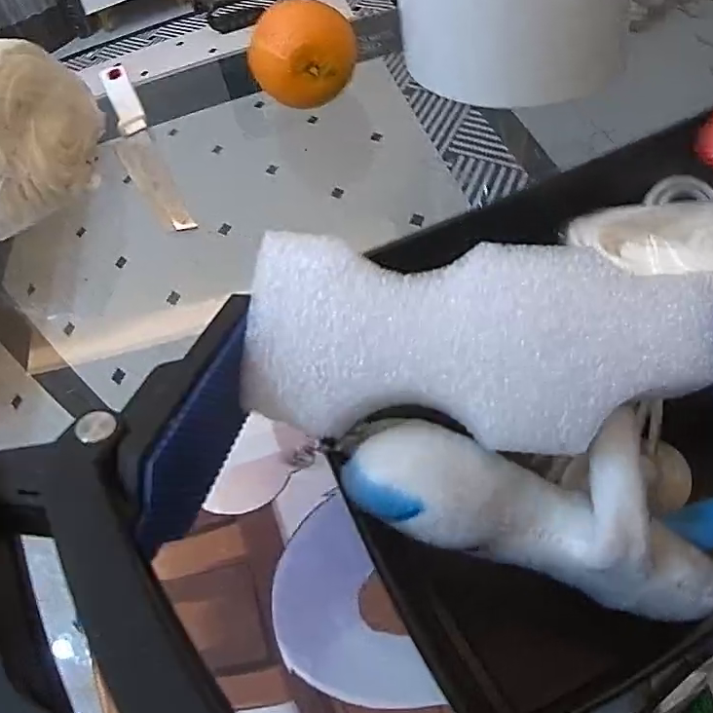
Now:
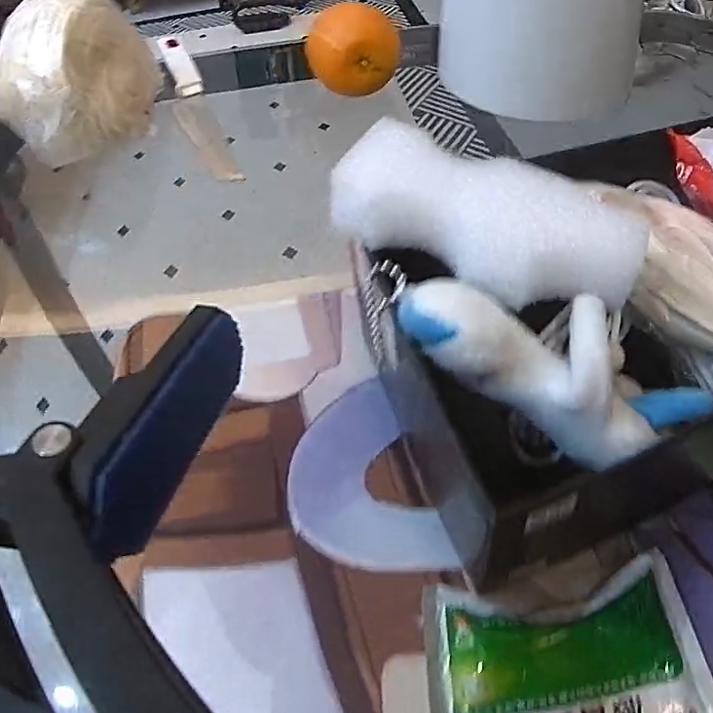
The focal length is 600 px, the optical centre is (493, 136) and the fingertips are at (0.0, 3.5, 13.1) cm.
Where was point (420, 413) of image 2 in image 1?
[394, 573]
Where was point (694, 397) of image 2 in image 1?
out of view
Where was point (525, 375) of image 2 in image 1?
[531, 535]
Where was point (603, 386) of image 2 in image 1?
[635, 542]
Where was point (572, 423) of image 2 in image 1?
[605, 580]
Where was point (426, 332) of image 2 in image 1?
[381, 507]
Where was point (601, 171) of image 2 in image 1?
[615, 186]
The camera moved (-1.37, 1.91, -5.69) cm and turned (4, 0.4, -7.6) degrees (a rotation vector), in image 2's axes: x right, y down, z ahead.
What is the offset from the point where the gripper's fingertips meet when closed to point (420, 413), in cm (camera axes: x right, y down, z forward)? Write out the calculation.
Match in image 1: (394, 573)
Lens distortion: too large to triangulate
Estimated depth ~ 15.1 cm
Right of the camera ~ -2.0 cm
Down from the camera ~ 7.6 cm
Offset = (right, down, depth) - fingertips = (-2.0, 7.6, 15.1) - (0.0, 3.5, 13.1) = (-2.0, 4.1, 2.0) cm
Between the fingers? no
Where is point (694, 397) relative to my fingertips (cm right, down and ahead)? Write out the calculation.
Match in image 1: out of view, so can't triangulate
Estimated depth ~ 15.8 cm
Right of the camera ~ 5.9 cm
Down from the camera ~ 7.7 cm
Offset = (right, down, depth) - fingertips = (5.9, 7.7, 15.8) - (0.0, 3.5, 13.1) = (5.9, 4.2, 2.7) cm
Between the fingers? no
